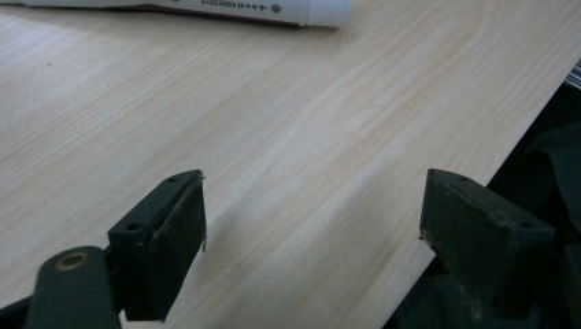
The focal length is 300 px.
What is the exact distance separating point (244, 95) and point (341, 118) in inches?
1.84

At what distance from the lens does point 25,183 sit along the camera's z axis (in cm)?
11.9

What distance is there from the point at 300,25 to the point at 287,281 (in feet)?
0.403

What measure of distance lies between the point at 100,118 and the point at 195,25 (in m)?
0.069

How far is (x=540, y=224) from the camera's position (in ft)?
0.201

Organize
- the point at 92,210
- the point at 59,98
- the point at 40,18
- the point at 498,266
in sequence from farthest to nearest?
the point at 40,18 > the point at 59,98 > the point at 92,210 > the point at 498,266

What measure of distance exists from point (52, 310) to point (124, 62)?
5.20 inches

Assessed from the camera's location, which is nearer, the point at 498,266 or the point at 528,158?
the point at 498,266

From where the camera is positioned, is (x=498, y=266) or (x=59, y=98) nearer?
(x=498, y=266)

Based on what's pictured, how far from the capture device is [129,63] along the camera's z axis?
14.6 centimetres

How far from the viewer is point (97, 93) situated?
0.453 feet

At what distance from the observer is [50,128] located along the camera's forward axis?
130 mm

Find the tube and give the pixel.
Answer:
[206, 7]

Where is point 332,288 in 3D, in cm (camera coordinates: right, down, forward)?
(1.5, 4.4, 10.6)

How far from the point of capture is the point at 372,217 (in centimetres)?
11.8

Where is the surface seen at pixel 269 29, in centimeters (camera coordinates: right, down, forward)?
(-1.2, -7.3, 15.9)

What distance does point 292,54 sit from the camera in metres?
0.152

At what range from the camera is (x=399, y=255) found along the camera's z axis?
112mm
